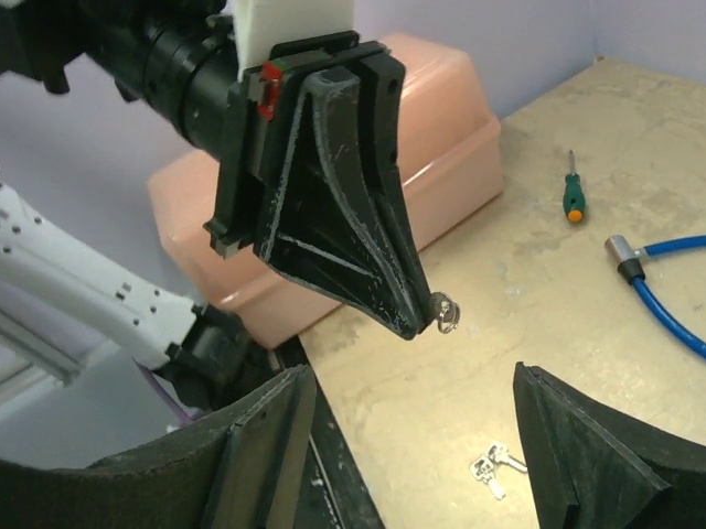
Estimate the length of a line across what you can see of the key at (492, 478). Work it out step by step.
True size ≈ 3.5 cm
Edge pixels: (475, 462), (504, 490)
Size in pixels = √((504 − 475)² + (490 − 462)²) = 40 px
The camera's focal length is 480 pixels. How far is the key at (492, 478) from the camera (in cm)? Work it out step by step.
Distance from the camera = focal length × true size ÷ size in pixels = 480 × 3.5 ÷ 40 = 42.0 cm
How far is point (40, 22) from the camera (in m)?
0.200
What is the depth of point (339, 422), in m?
0.522
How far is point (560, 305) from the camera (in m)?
0.530
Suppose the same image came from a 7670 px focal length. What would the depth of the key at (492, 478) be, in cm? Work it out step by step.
Distance from the camera = focal length × true size ÷ size in pixels = 7670 × 3.5 ÷ 40 = 671.1 cm
